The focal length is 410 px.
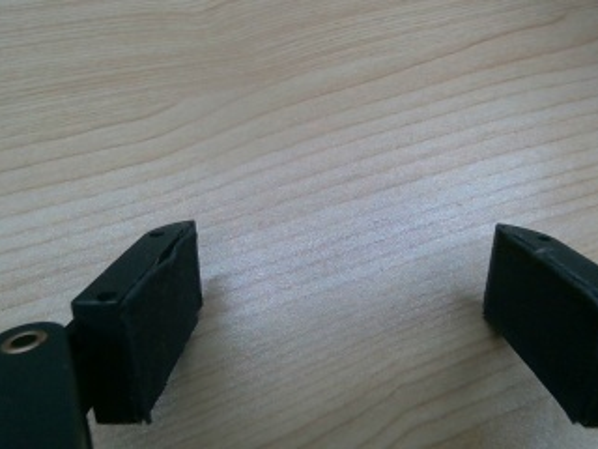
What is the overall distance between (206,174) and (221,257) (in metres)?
0.029

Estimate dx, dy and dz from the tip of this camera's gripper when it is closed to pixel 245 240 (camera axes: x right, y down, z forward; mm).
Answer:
(-26, -3, 2)

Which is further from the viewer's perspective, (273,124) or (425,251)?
(273,124)

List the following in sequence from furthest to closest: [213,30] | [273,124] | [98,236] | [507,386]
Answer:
[213,30] → [273,124] → [98,236] → [507,386]

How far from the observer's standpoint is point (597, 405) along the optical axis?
0.199 ft

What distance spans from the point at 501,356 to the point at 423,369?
0.066 feet

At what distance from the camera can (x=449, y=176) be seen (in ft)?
0.410

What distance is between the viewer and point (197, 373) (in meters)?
0.098

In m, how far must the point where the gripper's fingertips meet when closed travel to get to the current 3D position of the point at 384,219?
0.017

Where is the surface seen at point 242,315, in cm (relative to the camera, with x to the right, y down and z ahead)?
(-1.5, 2.3, 10.5)

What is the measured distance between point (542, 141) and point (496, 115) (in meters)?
0.017

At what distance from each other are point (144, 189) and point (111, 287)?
0.212 ft

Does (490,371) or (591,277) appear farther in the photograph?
(490,371)

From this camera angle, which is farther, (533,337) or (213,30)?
(213,30)

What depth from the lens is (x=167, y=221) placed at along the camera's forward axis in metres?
0.118

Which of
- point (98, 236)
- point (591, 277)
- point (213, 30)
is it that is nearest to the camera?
point (591, 277)

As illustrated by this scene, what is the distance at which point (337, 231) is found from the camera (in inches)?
4.58

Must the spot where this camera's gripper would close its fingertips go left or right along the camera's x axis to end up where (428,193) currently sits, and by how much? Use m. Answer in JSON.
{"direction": "right", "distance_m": 0.028}

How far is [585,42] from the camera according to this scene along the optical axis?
0.511 feet

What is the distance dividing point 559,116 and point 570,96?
1.2cm

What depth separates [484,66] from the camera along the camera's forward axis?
15.0 centimetres

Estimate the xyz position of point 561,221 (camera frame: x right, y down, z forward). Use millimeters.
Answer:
(77, -1, 117)

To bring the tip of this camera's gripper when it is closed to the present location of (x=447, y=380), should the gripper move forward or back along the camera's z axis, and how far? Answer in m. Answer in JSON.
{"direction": "back", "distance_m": 0.017}

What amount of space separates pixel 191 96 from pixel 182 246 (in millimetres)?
81

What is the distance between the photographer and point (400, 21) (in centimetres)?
16.2

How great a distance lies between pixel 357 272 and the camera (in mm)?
110

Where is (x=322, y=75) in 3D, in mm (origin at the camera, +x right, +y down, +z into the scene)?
(8, -54, 147)
